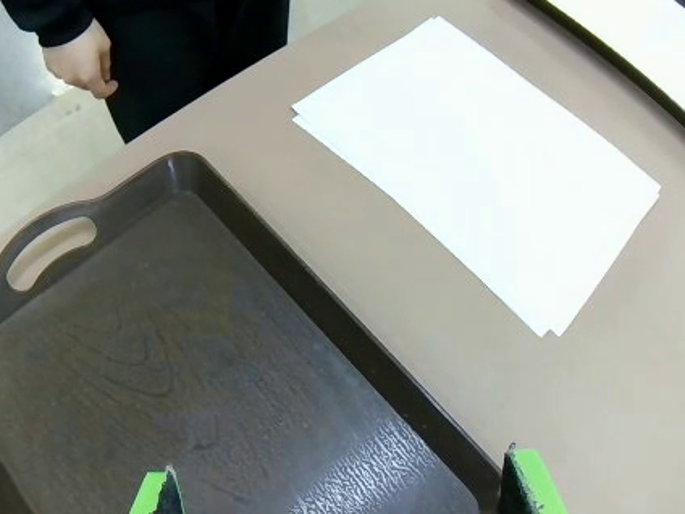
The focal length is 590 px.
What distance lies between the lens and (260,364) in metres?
0.408

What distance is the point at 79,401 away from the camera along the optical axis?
37.2 centimetres

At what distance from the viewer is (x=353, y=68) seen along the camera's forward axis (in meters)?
0.561

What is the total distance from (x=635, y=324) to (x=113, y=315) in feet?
1.406

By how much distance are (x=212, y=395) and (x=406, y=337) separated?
6.12 inches

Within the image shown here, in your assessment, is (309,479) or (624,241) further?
(624,241)

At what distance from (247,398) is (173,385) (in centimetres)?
5.3

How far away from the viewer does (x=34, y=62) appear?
1.624m

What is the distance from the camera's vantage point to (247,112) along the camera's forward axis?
54.2 cm

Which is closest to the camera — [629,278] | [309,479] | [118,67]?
[309,479]

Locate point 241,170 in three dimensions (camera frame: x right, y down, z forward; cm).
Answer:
(-8.7, -7.6, 50.4)

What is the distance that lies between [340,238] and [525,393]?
19.7cm

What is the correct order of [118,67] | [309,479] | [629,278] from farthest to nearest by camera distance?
[118,67]
[629,278]
[309,479]

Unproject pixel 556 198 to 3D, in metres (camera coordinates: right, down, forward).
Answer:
(0.194, -0.055, 0.508)

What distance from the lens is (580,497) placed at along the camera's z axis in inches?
15.86

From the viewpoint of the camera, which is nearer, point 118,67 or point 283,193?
point 283,193

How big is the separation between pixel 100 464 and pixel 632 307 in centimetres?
44.4

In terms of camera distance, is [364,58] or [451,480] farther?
[364,58]

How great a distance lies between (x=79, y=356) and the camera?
388 mm

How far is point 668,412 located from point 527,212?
0.214 metres

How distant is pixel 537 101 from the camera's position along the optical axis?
0.554 m

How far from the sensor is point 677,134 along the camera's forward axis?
0.557 m

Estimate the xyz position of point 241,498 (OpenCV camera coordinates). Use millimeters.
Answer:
(-65, 159, 360)
